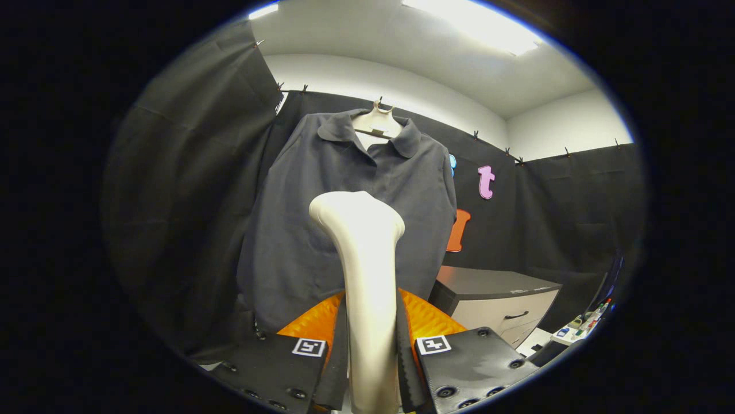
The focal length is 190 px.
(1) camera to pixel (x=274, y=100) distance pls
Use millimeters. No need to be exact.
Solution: About 914 mm
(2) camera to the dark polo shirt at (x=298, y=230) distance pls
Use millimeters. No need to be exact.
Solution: About 347 mm
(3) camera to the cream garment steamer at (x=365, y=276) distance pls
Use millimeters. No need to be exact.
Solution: About 112 mm
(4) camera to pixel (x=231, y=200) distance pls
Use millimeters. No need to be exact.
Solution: About 751 mm
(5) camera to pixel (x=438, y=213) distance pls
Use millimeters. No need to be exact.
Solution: About 411 mm
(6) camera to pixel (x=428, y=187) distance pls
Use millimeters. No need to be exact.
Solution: About 422 mm
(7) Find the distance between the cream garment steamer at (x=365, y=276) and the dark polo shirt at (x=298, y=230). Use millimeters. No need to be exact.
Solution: About 273 mm
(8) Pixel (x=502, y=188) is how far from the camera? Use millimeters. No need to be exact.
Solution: About 1188 mm
